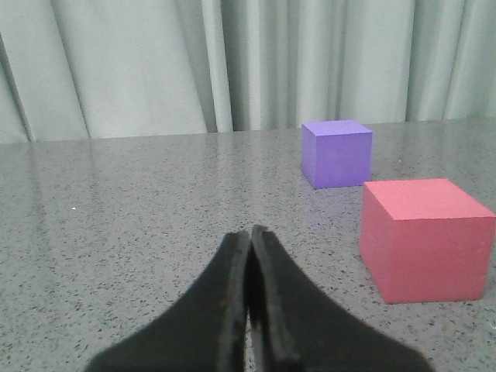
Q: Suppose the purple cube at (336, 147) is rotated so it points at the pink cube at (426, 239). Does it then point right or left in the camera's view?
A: right
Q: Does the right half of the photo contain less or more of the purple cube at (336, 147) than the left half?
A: more
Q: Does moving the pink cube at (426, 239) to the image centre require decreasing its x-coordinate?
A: yes
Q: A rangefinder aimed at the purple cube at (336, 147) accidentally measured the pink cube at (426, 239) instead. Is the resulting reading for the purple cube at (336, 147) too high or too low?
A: too low
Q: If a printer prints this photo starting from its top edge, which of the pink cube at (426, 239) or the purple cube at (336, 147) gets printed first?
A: the purple cube
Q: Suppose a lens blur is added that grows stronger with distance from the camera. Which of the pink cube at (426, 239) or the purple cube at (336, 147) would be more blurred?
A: the purple cube
